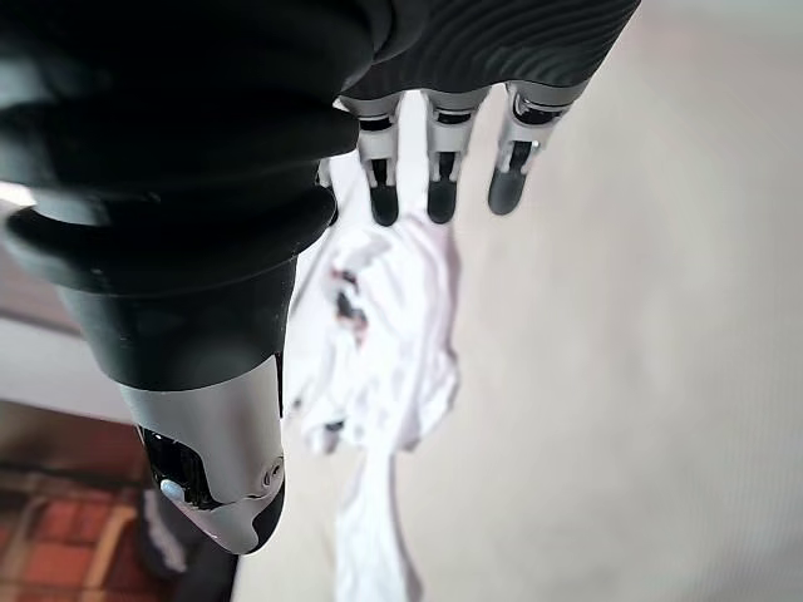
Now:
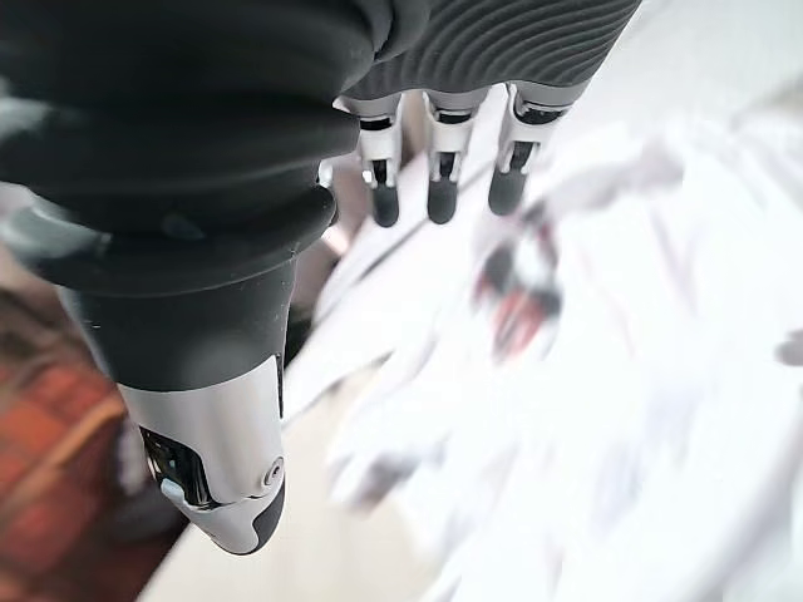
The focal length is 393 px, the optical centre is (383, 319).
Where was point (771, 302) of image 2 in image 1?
[420, 304]
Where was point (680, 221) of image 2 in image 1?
[394, 269]
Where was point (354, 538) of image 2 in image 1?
[328, 476]
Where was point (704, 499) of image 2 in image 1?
[412, 389]
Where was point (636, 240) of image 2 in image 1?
[383, 281]
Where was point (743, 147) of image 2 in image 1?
[408, 225]
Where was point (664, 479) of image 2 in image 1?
[404, 387]
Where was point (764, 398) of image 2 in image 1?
[421, 345]
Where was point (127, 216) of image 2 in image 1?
on the gripper
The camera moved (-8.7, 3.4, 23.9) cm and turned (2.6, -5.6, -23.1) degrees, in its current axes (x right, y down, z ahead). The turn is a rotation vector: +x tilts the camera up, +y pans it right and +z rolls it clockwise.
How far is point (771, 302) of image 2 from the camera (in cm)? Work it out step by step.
Same point in image 1: (420, 304)
Lens distortion: small
Corrected for the turn = (420, 304) rotated by (-2.6, 5.6, 23.1) degrees = (458, 345)
Disparity in x = 458 - 771 = -313 px
Pixels from centre = 458 - 383 = 75 px
Depth = (focal length · move right - pixels from centre · move ahead) / disparity = (393 · (-8.7) - 75 · 23.9) / (-313) = (-3419.1 - 1792.5) / (-313) = -5211.6 / (-313) = 16.7 cm
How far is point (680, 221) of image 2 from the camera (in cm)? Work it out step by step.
Same point in image 1: (394, 269)
Lens distortion: small
Corrected for the turn = (394, 269) rotated by (-2.6, 5.6, 23.1) degrees = (447, 302)
Disparity in x = 447 - 680 = -233 px
Pixels from centre = 447 - 383 = 64 px
Depth = (focal length · move right - pixels from centre · move ahead) / disparity = (393 · (-8.7) - 64 · 23.9) / (-233) = (-3419.1 - 1529.6) / (-233) = -4948.7 / (-233) = 21.2 cm
